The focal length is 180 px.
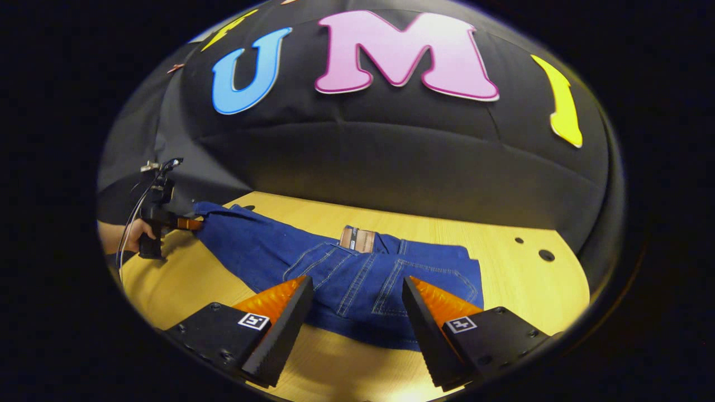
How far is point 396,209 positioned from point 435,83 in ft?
1.249

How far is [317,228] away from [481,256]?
1.363 ft

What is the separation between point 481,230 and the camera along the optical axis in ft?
1.294

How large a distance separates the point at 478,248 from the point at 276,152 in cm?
63.8

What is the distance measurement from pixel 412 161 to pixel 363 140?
0.124 meters

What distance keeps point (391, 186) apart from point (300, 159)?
0.897 feet

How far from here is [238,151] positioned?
553 millimetres

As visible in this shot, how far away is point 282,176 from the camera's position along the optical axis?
0.561 metres

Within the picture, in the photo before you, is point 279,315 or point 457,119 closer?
point 279,315

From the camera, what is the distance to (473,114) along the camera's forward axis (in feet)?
0.865

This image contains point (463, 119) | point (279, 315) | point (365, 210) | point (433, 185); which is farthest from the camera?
point (365, 210)

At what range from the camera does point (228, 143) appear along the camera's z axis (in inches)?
21.40

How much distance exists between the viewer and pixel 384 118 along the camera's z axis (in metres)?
0.336

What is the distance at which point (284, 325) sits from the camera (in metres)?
0.072

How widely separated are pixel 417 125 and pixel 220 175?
0.914 meters

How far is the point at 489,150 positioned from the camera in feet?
0.979

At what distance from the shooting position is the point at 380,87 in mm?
291

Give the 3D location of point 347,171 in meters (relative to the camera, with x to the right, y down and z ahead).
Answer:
(-0.029, -0.101, 0.465)

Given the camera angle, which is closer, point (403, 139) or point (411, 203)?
point (403, 139)

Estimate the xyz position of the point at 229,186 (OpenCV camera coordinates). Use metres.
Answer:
(-0.664, -0.109, 0.737)

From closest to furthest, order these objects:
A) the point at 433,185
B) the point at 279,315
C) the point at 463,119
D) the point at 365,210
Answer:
the point at 279,315 < the point at 463,119 < the point at 433,185 < the point at 365,210

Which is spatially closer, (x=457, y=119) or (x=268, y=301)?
(x=268, y=301)

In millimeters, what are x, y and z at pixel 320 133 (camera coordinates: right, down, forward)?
(-94, -204, 407)
